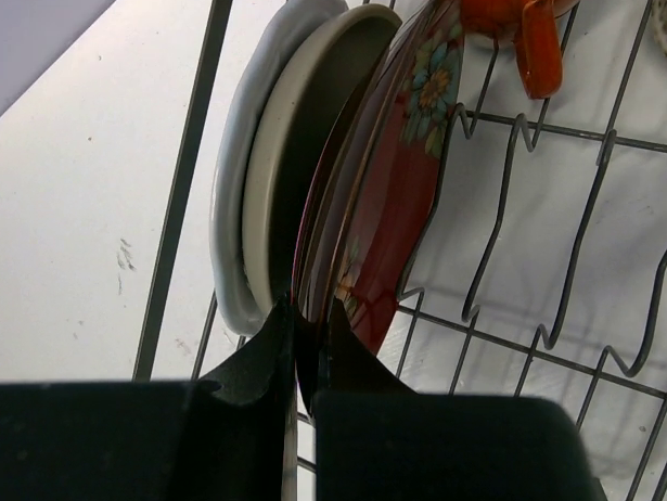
lens-to-spot at pixel (171, 22) distance - 30.9 centimeters
viewer distance to the spot at pixel (62, 337) - 34.8 centimeters
the spot at pixel (393, 312) depth - 20.6 centimeters
the spot at pixel (324, 359) distance from viewpoint - 9.2 centimeters
the spot at pixel (393, 312) → the spot at pixel (349, 469) length - 17.9 centimeters
the spot at pixel (423, 105) behind the spot at pixel (349, 469) (depth) - 13.9 centimeters
the spot at pixel (386, 215) distance from viewpoint - 17.0 centimeters
